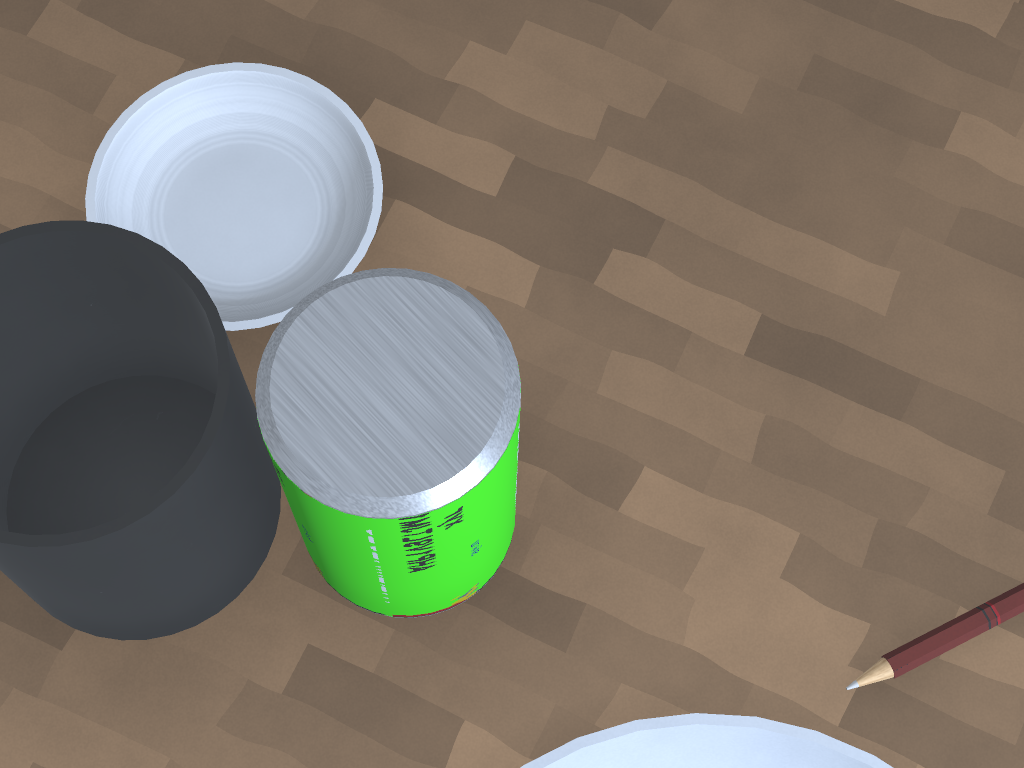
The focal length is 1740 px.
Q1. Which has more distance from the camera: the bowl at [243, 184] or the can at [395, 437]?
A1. the bowl

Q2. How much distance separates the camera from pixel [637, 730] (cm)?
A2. 47.5 centimetres

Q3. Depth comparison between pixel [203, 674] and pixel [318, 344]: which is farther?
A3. pixel [203, 674]

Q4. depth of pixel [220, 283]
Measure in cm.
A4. 56.6 centimetres

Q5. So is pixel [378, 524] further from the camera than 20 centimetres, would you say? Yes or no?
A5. yes

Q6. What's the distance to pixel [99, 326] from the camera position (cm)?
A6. 51.4 centimetres

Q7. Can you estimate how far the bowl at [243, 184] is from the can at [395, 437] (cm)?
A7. 18.3 centimetres

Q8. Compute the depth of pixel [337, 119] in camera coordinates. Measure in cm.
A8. 57.4 centimetres

